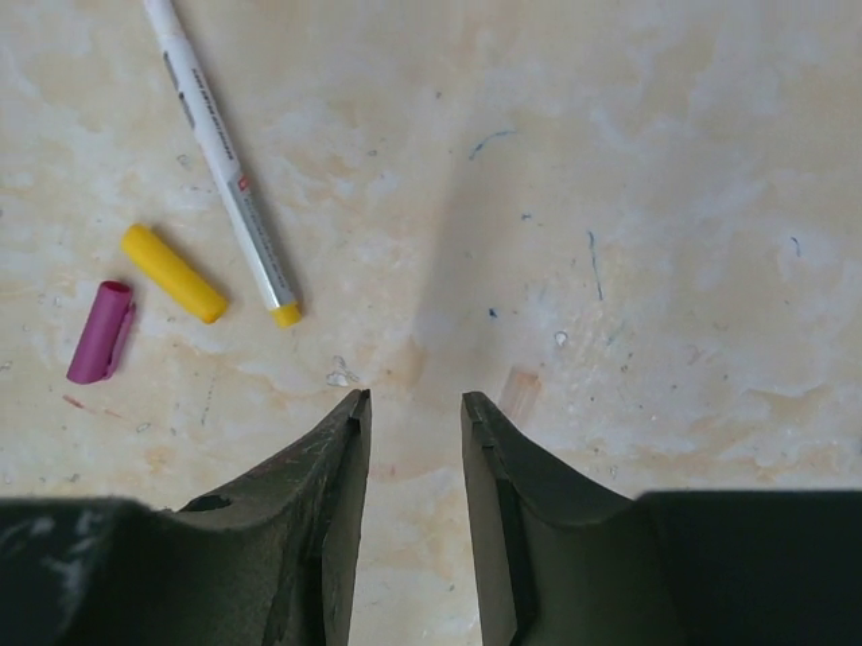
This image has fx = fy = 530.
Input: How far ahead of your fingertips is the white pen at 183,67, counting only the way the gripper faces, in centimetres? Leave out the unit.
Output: 10.0
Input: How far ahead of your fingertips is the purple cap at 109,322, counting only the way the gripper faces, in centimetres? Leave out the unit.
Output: 4.6
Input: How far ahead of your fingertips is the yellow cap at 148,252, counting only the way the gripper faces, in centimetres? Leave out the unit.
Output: 6.0
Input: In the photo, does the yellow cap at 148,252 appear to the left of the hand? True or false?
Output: true
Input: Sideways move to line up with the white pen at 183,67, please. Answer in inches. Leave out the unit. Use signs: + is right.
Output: -3.1
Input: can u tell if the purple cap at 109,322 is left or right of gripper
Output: left
